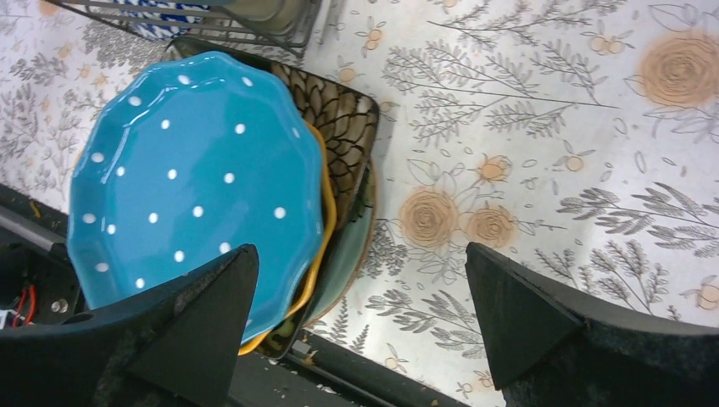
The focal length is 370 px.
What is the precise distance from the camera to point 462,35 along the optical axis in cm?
25.7

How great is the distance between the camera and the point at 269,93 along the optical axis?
0.224 metres

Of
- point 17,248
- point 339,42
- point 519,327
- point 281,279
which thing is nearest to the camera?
point 519,327

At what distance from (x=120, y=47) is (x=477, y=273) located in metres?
0.426

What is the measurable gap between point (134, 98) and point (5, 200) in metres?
0.315

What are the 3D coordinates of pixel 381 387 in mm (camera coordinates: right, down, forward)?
(14, 128, 262)

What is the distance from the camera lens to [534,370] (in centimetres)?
9.0

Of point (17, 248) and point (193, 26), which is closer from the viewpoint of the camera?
point (193, 26)

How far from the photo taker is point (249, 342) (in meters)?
0.221

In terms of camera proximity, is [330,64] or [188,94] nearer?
[188,94]

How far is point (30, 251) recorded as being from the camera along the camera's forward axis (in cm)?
38.4

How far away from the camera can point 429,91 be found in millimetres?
263

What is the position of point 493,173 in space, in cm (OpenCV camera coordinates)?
(8.6, -2.3, 24.3)

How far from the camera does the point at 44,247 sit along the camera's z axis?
1.272 ft

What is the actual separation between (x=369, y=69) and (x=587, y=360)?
0.830 feet

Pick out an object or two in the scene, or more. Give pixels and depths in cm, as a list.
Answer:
- blue dotted plate (195, 187): 24.7 cm

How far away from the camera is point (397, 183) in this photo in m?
0.265

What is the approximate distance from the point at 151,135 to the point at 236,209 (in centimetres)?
9.2
